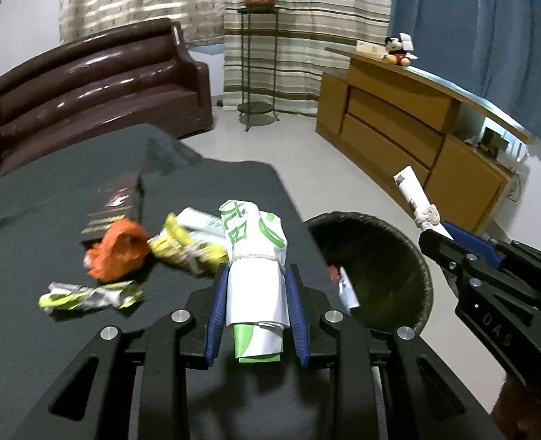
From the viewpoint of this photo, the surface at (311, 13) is 4.3 feet away.
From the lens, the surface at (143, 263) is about 0.6 feet away.
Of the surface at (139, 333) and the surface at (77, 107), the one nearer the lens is the surface at (139, 333).
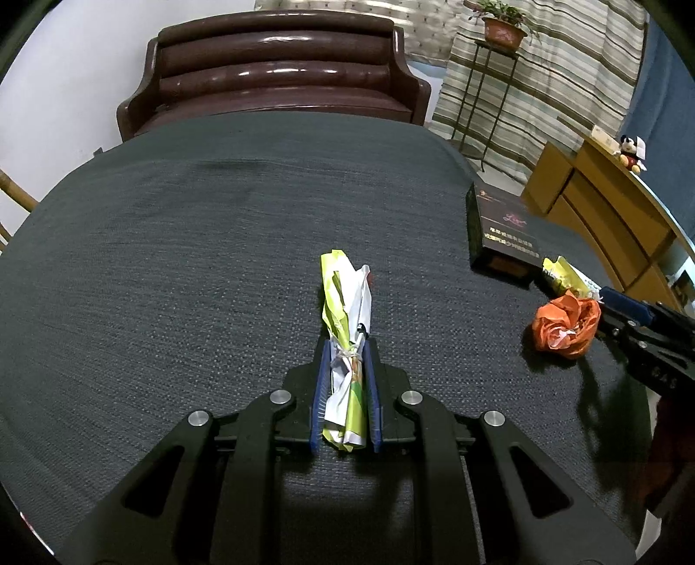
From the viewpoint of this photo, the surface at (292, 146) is 1.0 feet away.
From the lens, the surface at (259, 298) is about 0.5 feet away.
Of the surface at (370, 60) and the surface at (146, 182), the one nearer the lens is the surface at (146, 182).
